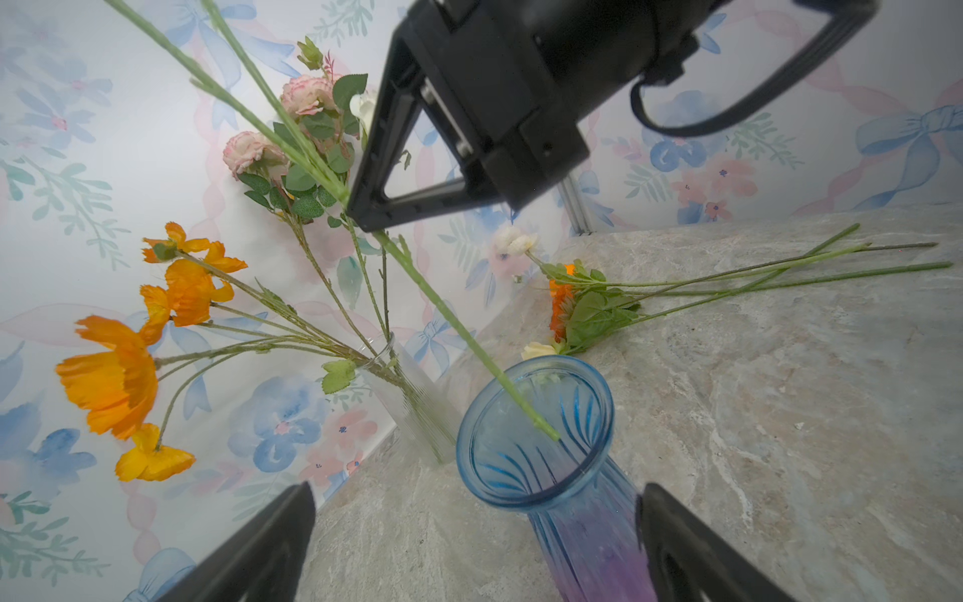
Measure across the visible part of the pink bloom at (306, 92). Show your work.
True size ≈ 4.6 cm
Edge pixels: (303, 75), (311, 114)
Size in pixels = √((311 − 303)² + (114 − 75)²) = 40 px
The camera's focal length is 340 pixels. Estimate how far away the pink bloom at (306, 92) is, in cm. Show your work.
Depth = focal length × true size ÷ size in pixels = 340 × 4.6 ÷ 40 = 39.1 cm
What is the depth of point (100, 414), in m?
0.187
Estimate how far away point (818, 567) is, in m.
0.253
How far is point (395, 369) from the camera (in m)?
0.467
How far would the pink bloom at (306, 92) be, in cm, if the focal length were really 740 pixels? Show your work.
Depth = focal length × true size ÷ size in pixels = 740 × 4.6 ÷ 40 = 85.1 cm
